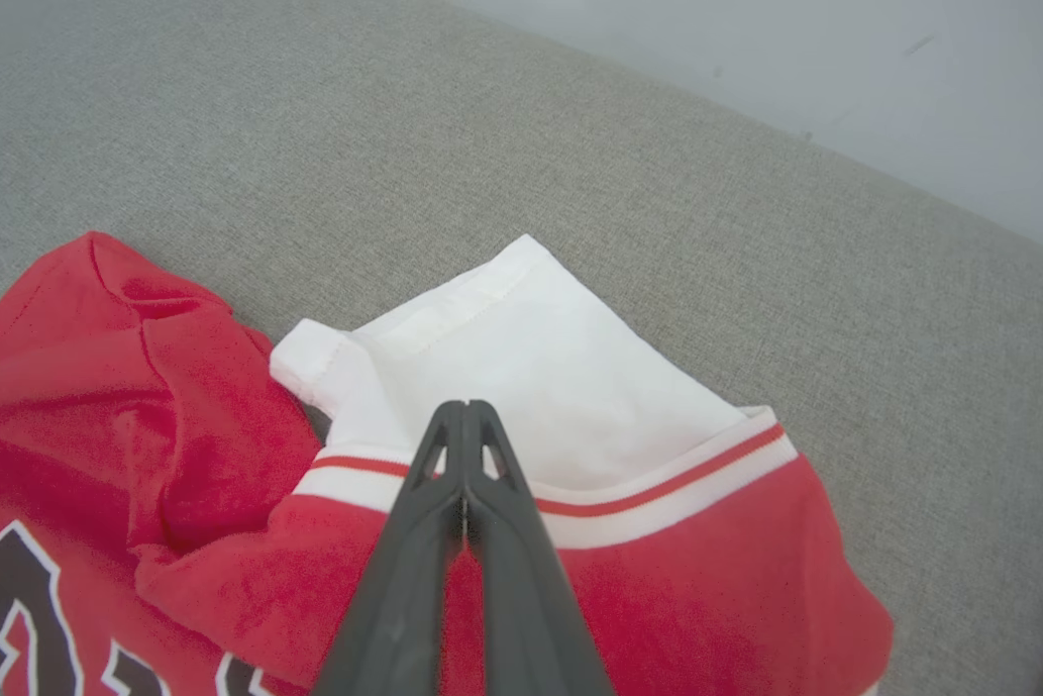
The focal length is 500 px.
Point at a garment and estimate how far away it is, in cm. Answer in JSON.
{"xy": [739, 624], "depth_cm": 11.9}
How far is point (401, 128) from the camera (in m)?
0.24
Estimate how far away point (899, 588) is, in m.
0.15
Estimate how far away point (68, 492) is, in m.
0.14
